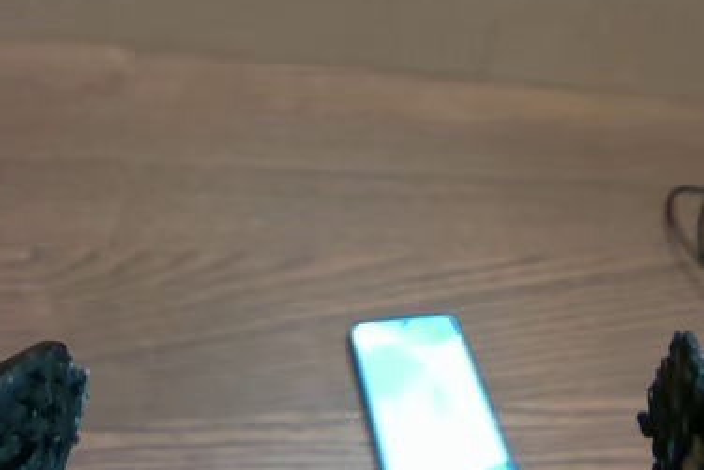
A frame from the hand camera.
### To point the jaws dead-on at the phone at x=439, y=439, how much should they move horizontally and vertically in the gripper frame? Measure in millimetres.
37 millimetres to the right, 226 millimetres down

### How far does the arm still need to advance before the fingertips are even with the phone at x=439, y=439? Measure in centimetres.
About 17.4 centimetres

